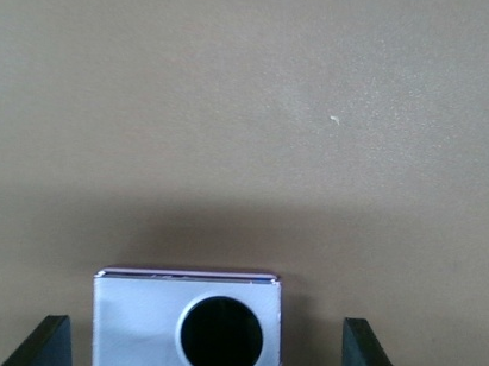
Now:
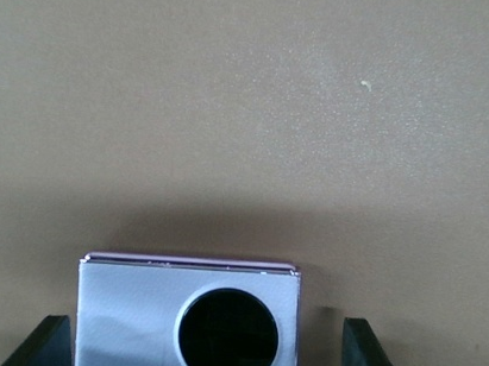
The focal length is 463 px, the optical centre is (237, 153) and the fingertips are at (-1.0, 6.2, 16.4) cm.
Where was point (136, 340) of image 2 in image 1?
[144, 341]
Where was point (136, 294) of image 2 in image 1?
[143, 302]
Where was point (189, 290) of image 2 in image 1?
[188, 298]
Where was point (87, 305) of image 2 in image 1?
[102, 313]
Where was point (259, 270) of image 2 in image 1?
[247, 280]
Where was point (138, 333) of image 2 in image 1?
[146, 335]
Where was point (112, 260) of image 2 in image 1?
[122, 275]
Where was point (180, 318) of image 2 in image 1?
[181, 322]
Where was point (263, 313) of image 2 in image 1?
[250, 316]
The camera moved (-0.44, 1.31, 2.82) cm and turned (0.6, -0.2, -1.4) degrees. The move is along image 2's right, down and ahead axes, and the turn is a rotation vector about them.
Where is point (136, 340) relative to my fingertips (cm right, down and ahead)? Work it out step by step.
Same point in image 1: (144, 341)
Lens distortion: small
Corrected for the turn = (144, 341) rotated by (-0.6, 0.2, 1.4) degrees = (141, 344)
Disparity in x = 141 - 136 = 5 px, too small to triangulate
Estimated depth ≈ 15.1 cm
Right of the camera = (x - centre x) * depth / focal length = (136 - 237) * 15.1 / 463 = -3.3 cm
Down from the camera = (y - centre y) * depth / focal length = (340 - 153) * 15.1 / 463 = 6.1 cm
Offset = (right, down, depth) - fingertips = (-3.3, 6.1, 15.1) - (-1.0, 6.2, 16.4) = (-2.3, -0.1, -1.3) cm
If I closed now, would that point be between the fingertips? maybe
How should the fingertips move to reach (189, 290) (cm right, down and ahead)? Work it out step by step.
Same point in image 1: (188, 298)
Lens distortion: small
Corrected for the turn = (188, 298) rotated by (-0.6, 0.2, 1.4) degrees = (186, 302)
Disparity in y = 302 - 290 = 12 px
Pixels from centre = 302 - 153 = 149 px
Depth = (focal length * move down - pixels from centre * move ahead) / disparity = (463 * 1.31 - 149 * 2.82) / 12 = (606.53 - 420.18) / 12 = 186.35 / 12 = 15.5 cm
Right of the camera = (x - centre x) * depth / focal length = (189 - 237) * 15.5 / 463 = -1.6 cm
Down from the camera = (y - centre y) * depth / focal length = (290 - 153) * 15.5 / 463 = 4.6 cm
Offset = (right, down, depth) - fingertips = (-1.6, 4.6, 15.5) - (-1.0, 6.2, 16.4) = (-0.6, -1.6, -0.9) cm
If I closed now, would that point be between the fingertips? maybe
